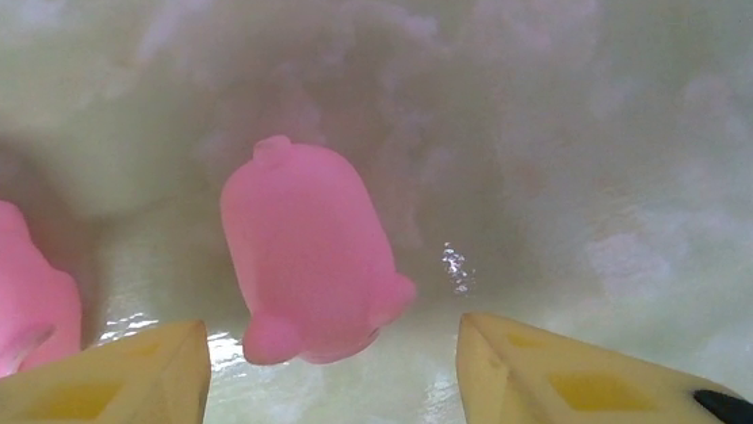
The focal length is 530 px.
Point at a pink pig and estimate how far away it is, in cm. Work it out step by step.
Location: (318, 279)
Edge pixels: (233, 260), (385, 235)
Apparent span = √((385 − 233)² + (260 − 235)²) = 154 px
Physical span ≈ 3.0 cm
Depth = focal length × physical span / apparent span = 530 × 3.0 / 154 = 10.3 cm
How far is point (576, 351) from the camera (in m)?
0.074
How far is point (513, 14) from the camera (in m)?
0.118
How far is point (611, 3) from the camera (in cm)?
12.0
